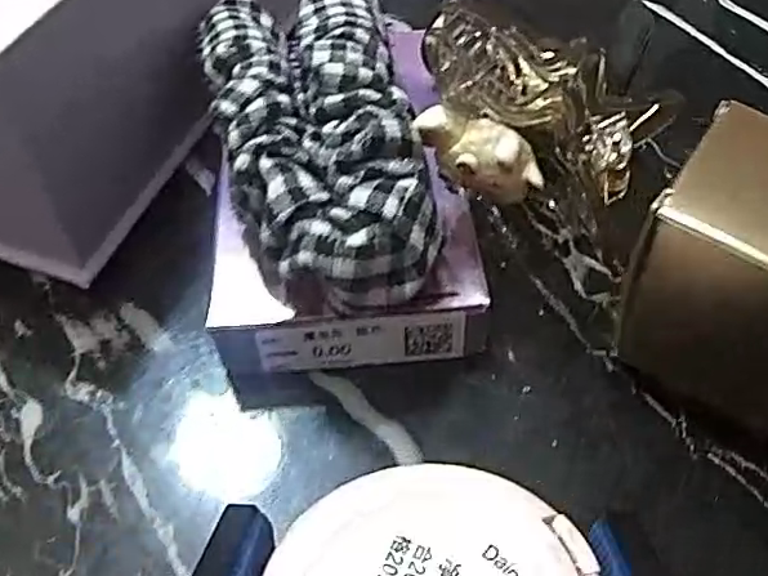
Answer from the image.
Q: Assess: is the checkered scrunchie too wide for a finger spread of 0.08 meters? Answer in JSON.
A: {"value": false}
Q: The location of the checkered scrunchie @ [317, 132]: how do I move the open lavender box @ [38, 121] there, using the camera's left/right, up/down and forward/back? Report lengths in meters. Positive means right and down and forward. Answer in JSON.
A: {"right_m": 0.053, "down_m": 0.005, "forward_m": 0.001}
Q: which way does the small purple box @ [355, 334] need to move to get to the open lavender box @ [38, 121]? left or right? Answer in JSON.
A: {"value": "left"}
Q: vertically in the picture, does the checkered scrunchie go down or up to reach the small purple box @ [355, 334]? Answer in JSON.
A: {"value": "down"}
